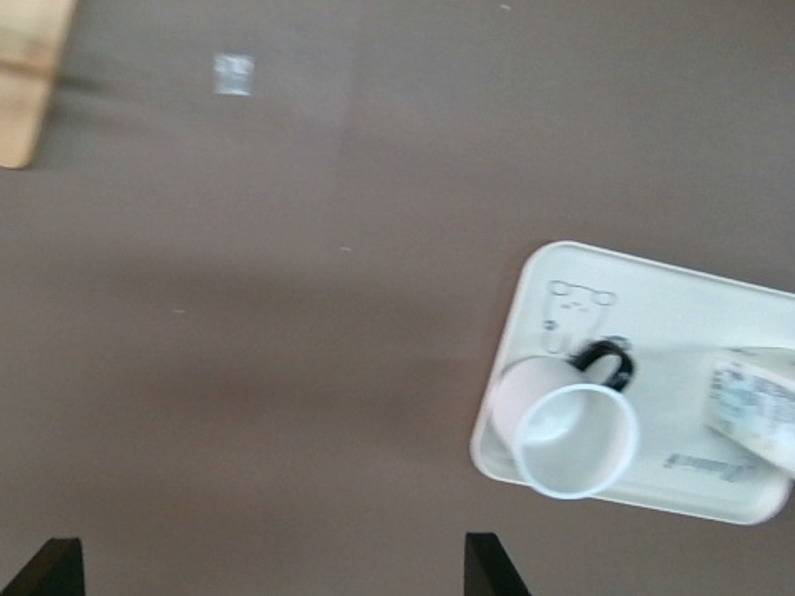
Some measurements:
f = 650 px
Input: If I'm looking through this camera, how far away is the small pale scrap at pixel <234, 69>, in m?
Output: 0.494 m
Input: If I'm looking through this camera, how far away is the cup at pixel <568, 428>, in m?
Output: 0.578 m
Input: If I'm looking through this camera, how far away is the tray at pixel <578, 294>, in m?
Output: 0.549 m
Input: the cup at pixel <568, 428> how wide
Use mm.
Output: 103 mm
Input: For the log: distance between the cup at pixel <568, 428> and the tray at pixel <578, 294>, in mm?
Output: 123 mm
